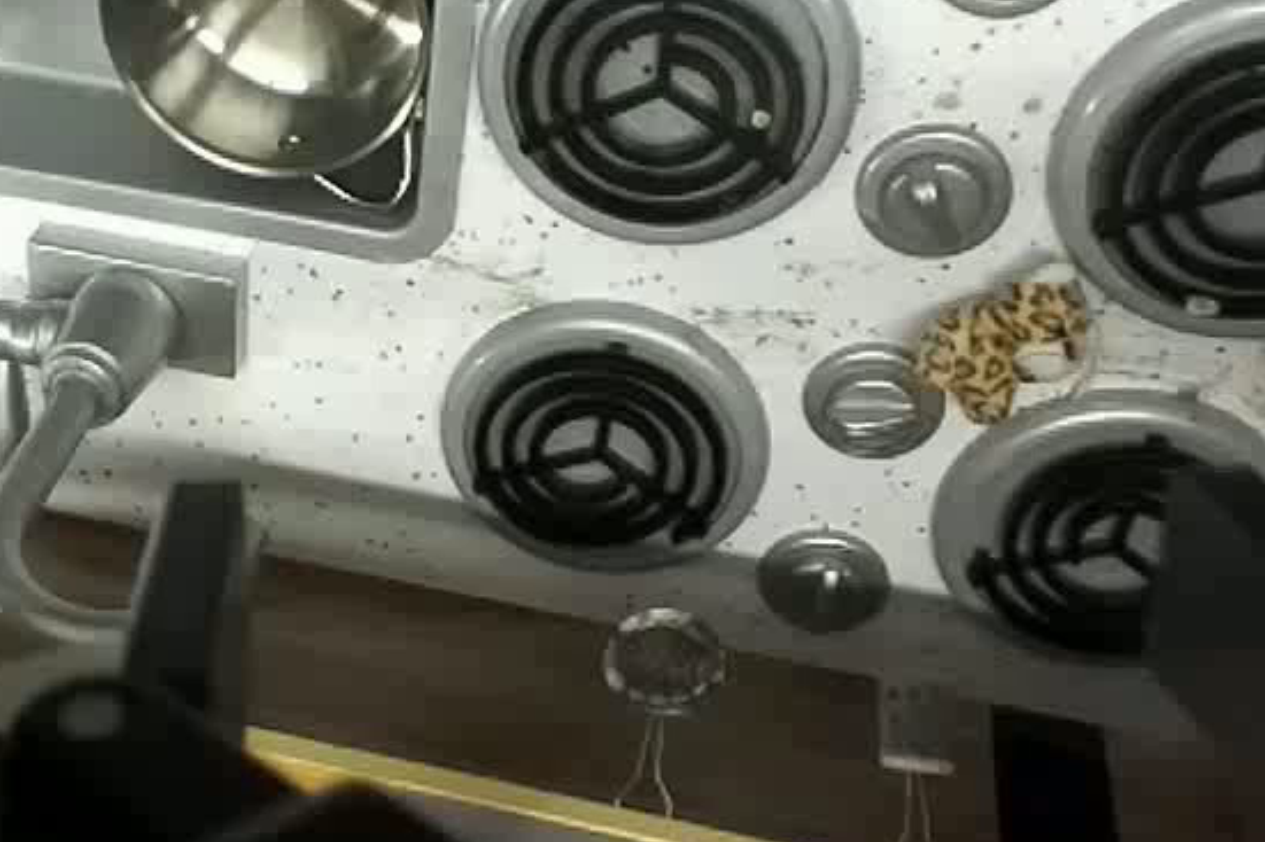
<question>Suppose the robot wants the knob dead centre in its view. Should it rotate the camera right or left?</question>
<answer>Right</answer>
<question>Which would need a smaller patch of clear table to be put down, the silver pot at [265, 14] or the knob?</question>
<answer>The knob</answer>
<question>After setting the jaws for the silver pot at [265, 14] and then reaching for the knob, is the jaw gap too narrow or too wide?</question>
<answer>Too wide</answer>
